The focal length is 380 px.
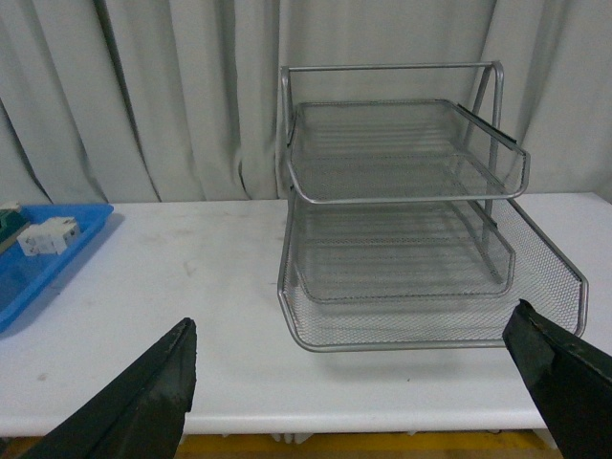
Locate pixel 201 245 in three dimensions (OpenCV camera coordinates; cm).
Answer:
(-17.3, 1.8, 62.4)

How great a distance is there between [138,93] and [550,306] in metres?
0.64

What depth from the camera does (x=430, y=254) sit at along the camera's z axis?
57.7cm

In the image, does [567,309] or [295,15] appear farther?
[295,15]

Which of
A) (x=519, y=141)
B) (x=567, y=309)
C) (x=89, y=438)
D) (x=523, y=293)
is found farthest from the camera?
(x=519, y=141)

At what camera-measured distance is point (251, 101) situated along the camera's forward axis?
0.62m

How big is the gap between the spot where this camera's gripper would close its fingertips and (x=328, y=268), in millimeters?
463

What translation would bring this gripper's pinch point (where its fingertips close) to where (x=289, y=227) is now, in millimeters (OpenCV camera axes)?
(-26, -30, 301)

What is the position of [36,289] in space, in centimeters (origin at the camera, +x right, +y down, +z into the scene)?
(-35.5, 7.3, 49.7)

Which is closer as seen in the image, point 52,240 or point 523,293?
point 523,293

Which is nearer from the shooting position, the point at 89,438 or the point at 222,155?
the point at 89,438

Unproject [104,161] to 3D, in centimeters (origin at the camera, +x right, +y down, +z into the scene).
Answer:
(-37.0, -13.4, 69.3)

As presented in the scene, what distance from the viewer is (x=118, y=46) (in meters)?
0.58

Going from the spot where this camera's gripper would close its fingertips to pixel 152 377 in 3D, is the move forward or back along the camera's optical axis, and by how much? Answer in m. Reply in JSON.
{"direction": "back", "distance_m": 0.024}

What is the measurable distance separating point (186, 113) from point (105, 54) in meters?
0.15

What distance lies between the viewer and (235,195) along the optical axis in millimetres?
733

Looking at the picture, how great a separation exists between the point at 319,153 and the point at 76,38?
42.2 centimetres

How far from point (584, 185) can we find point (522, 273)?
1.529ft

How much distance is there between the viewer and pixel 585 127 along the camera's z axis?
2.148ft

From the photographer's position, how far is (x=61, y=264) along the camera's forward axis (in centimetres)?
54.8

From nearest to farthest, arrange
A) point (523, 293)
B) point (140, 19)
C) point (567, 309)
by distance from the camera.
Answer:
point (567, 309), point (523, 293), point (140, 19)

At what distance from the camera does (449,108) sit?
64.5 centimetres

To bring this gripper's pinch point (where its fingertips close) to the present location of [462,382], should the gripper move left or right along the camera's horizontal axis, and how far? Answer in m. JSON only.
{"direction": "right", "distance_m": 0.151}

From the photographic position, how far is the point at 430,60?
612mm

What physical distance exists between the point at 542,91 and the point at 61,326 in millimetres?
792

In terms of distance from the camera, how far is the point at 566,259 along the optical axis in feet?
1.08

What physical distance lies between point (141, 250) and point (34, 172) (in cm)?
29.3
